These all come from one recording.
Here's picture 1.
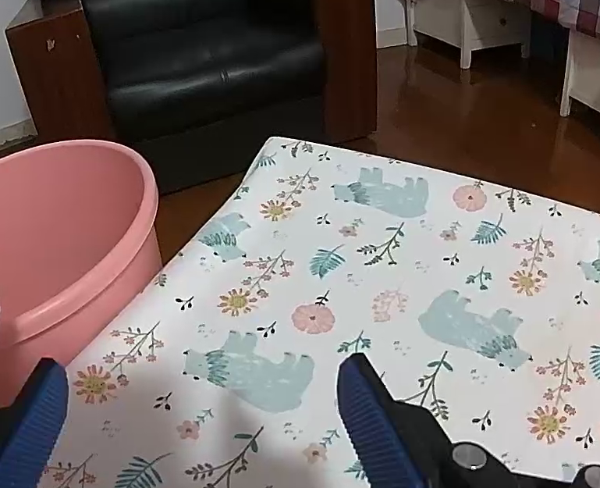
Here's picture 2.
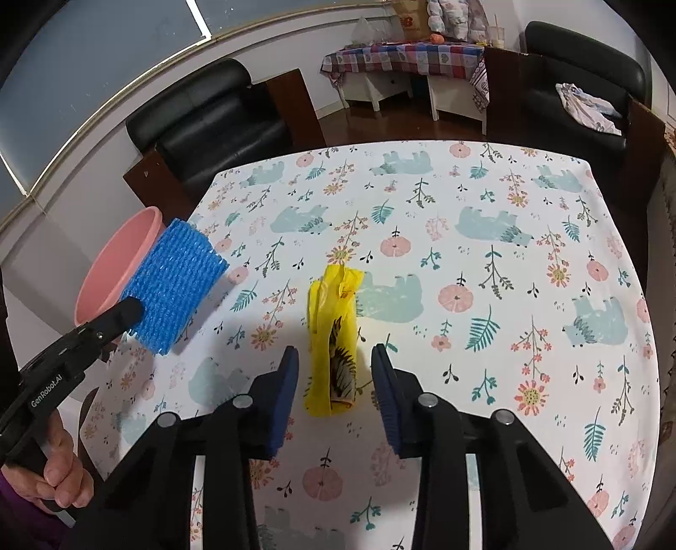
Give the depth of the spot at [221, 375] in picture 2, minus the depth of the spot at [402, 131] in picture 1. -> -50.2in
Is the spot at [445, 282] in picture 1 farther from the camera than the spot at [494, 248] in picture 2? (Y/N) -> Y
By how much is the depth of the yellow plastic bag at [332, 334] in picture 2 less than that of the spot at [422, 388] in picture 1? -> 3.5in
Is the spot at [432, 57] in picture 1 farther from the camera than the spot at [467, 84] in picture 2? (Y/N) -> Y
